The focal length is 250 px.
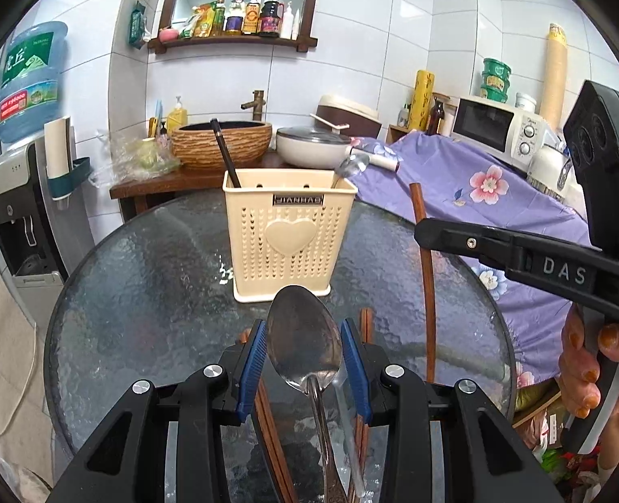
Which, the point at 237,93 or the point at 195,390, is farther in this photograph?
the point at 237,93

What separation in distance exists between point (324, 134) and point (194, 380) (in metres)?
0.902

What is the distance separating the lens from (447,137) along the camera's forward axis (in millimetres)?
940

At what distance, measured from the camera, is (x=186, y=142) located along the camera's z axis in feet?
2.224

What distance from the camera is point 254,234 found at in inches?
10.20

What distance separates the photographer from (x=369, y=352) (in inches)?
3.56

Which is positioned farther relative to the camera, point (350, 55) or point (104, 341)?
point (350, 55)

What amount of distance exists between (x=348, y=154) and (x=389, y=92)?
685 mm

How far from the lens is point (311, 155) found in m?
0.794

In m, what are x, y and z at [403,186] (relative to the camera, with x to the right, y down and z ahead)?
(0.333, -0.234, 0.817)

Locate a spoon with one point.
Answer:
(304, 340)

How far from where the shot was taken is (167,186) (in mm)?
678

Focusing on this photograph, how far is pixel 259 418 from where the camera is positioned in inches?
7.36

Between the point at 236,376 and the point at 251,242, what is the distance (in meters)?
0.199

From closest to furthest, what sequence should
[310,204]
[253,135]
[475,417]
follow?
[475,417] < [310,204] < [253,135]

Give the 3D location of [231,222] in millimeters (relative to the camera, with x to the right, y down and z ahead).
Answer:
(-80, -30, 245)

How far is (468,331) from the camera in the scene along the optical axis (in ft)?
1.016

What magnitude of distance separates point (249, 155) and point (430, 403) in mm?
849
